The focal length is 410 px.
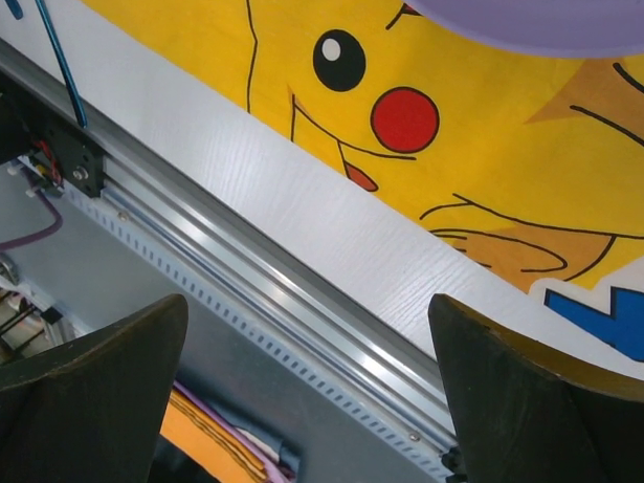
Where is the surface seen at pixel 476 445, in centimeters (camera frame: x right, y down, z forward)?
(4.1, 5.4, 10.7)

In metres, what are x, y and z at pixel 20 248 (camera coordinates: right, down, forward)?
(-0.470, 0.011, 0.627)

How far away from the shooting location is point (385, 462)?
45.2 centimetres

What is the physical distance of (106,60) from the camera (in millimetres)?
286

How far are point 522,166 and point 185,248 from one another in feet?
0.982

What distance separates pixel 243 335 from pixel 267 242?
5.90 inches

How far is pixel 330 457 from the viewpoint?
1.701 feet

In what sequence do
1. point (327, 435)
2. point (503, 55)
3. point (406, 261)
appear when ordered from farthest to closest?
1. point (327, 435)
2. point (406, 261)
3. point (503, 55)

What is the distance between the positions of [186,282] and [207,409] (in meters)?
0.247

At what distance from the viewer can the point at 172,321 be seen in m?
0.131

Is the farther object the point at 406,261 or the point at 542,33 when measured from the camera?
the point at 406,261

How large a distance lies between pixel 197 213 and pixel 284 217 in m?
0.091

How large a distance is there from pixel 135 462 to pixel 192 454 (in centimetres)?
67.3

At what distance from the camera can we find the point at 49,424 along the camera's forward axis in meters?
0.070

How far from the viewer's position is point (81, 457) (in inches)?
3.16

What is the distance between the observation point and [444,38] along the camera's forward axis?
172 mm

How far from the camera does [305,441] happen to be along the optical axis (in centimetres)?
52.5

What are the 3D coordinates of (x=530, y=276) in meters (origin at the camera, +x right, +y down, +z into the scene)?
(0.113, 0.019, 0.223)

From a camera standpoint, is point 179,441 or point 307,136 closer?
point 307,136

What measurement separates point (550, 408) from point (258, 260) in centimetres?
28.3

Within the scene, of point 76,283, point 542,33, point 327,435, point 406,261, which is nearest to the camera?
point 542,33

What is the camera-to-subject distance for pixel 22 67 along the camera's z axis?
0.343 m

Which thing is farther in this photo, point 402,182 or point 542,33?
point 402,182
